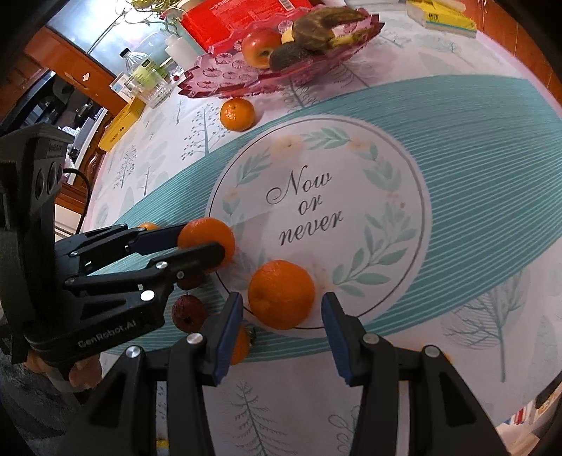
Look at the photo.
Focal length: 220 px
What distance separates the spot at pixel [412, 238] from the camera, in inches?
5.3
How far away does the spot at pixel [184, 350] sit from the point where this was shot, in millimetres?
67
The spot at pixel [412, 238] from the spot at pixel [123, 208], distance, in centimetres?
41.1
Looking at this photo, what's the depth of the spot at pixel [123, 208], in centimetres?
30.0
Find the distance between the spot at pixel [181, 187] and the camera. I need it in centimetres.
24.0
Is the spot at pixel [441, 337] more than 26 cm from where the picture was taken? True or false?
False.
